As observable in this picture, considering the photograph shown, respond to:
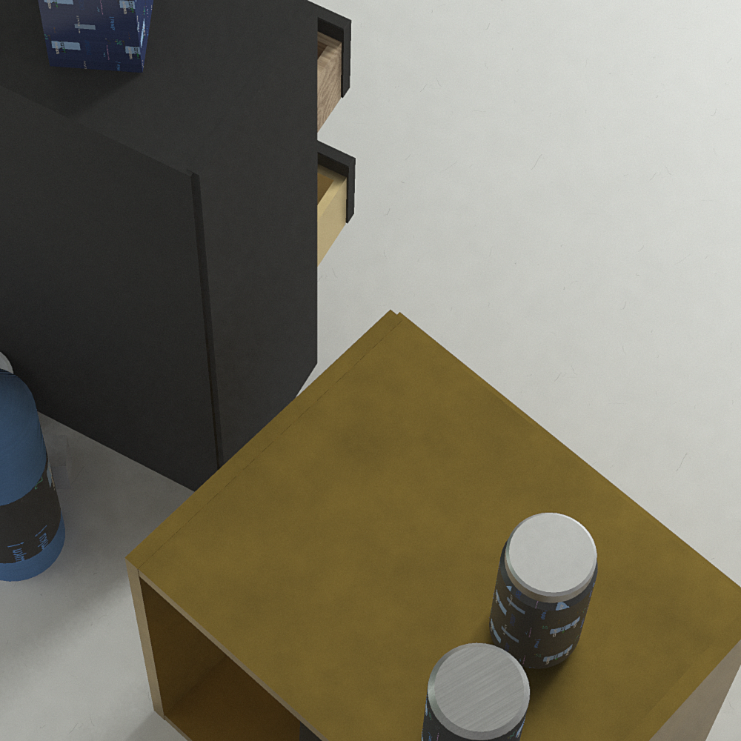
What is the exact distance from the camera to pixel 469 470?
5.409ft

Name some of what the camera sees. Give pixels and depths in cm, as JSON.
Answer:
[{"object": "can", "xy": [476, 696], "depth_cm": 143.7}]

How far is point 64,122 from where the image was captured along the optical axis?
60.94 inches

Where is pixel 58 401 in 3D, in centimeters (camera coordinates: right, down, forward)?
(-27.6, 2.8, 198.2)

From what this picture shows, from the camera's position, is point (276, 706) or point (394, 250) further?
point (394, 250)

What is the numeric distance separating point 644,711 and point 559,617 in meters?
0.124

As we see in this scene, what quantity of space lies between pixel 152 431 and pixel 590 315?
1.437 ft

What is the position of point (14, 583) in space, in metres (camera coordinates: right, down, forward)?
(-0.310, 0.186, 1.947)

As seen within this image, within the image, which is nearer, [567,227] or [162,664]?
[162,664]

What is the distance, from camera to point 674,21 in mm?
2250

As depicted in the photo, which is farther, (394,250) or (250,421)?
(394,250)

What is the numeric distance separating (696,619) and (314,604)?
0.897ft

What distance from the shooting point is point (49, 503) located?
187.5 centimetres

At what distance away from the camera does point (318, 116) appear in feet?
5.810

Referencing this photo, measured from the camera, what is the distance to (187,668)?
184.7 cm

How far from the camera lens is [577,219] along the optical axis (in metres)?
2.136

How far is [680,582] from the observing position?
1609 mm

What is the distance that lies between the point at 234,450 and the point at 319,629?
0.367m
